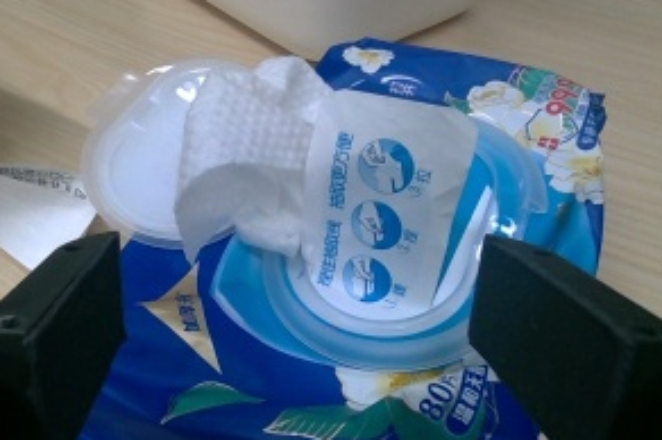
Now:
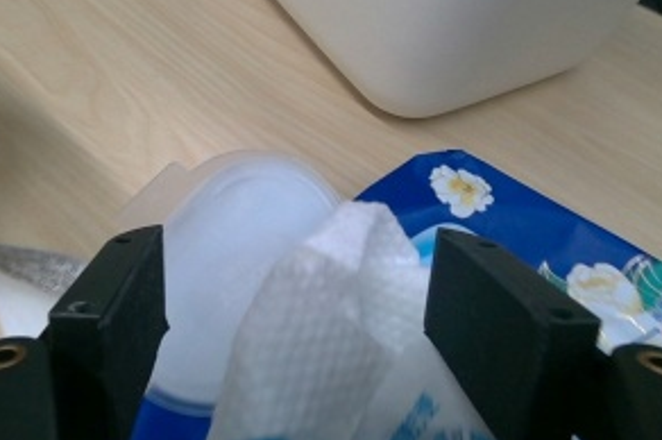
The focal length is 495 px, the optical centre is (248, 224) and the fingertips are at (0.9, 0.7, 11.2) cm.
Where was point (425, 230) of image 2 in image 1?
[344, 88]
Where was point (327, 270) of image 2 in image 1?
[255, 82]
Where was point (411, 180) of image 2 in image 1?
[331, 63]
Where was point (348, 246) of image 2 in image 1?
[272, 76]
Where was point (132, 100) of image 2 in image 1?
[94, 88]
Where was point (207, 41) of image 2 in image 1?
[154, 41]
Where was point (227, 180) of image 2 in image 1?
[176, 78]
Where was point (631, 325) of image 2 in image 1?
[522, 114]
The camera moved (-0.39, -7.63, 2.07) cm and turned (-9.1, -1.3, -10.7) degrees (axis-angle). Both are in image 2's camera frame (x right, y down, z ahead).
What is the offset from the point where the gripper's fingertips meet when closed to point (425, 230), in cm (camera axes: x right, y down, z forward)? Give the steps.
In image 1: (344, 88)
Lens distortion: small
Corrected for the turn = (344, 88) rotated by (9.1, 1.3, 10.7) degrees = (394, 21)
Disparity in y = 21 − 230 = -209 px
Pixels from centre = 21 − 224 = -203 px
Depth = (focal length × move down − pixels from centre × move ahead) / disparity = (495 × (-7.63) − (-203) × 2.07) / (-209) = (-3776.85 − (-420.21)) / (-209) = -3356.64 / (-209) = 16.1 cm
Right of the camera = (x − centre x) × depth / focal length = (425 − 248) × 16.1 / 495 = 5.8 cm
Down from the camera = (y − centre y) × depth / focal length = (230 − 224) × 16.1 / 495 = 0.2 cm
Offset = (right, down, depth) − fingertips = (5.8, 0.2, 16.1) − (0.9, 0.7, 11.2) = (4.9, -0.5, 4.9) cm
Between the fingers? no
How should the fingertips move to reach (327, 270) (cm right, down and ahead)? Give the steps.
In image 1: (255, 82)
Lens distortion: small
Corrected for the turn = (255, 82) rotated by (9.1, 1.3, 10.7) degrees = (302, -3)
Disparity in y = -3 − 270 = -273 px
Pixels from centre = -3 − 224 = -227 px
Depth = (focal length × move down − pixels from centre × move ahead) / disparity = (495 × (-7.63) − (-227) × 2.07) / (-273) = (-3776.85 − (-469.89)) / (-273) = -3306.96 / (-273) = 12.1 cm
Right of the camera = (x − centre x) × depth / focal length = (327 − 248) × 12.1 / 495 = 1.9 cm
Down from the camera = (y − centre y) × depth / focal length = (270 − 224) × 12.1 / 495 = 1.1 cm
Offset = (right, down, depth) − fingertips = (1.9, 1.1, 12.1) − (0.9, 0.7, 11.2) = (1.0, 0.4, 0.9) cm
Between the fingers? maybe
